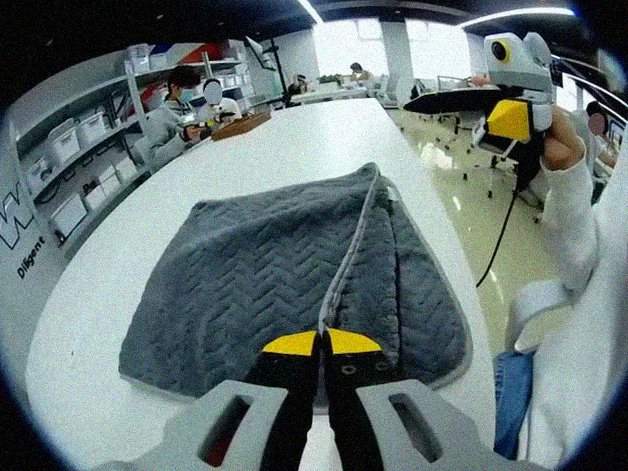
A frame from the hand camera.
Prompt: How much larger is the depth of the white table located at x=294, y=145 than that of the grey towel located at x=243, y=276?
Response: 15.2 inches

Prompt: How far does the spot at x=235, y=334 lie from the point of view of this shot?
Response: 6.9 inches

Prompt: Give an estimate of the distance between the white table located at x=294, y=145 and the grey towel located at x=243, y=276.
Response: 19.7 inches

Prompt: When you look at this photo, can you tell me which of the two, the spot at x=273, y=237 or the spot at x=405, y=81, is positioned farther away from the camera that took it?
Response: the spot at x=405, y=81

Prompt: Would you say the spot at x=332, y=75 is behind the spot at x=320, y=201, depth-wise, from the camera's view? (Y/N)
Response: Y

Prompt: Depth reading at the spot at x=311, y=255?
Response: 9.3 inches

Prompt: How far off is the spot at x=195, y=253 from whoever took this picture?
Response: 10.5 inches

